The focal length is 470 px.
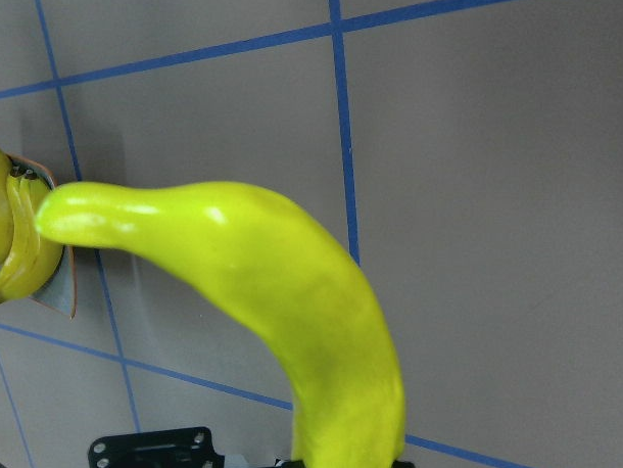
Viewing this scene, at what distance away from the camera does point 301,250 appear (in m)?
0.115

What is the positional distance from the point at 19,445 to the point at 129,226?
3.841 feet

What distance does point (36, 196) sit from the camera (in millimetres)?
576

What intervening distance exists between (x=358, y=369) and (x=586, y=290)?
302 millimetres

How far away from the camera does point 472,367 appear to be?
0.424 metres

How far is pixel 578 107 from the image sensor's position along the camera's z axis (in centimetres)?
32.7

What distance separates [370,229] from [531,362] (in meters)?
0.175

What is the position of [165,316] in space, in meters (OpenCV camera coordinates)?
(-0.193, 0.109, 0.625)

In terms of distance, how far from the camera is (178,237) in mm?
113

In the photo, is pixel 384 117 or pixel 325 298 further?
pixel 384 117

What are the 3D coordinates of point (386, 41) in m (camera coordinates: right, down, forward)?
(0.060, -0.155, 0.378)

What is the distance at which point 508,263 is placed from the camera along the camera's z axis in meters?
0.382

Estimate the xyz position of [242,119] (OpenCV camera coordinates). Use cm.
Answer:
(-6.9, -11.5, 47.0)

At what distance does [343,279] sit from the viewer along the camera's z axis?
12.0 centimetres

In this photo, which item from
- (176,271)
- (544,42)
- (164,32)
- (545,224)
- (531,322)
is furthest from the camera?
(164,32)

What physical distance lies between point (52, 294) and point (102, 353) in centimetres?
13.9

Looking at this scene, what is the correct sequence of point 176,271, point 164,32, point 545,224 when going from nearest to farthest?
point 176,271 < point 545,224 < point 164,32

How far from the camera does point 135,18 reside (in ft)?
1.643

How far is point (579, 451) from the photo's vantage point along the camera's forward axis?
398 mm

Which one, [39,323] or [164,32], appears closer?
[164,32]

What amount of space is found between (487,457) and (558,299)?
176mm

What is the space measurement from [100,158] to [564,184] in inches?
20.57
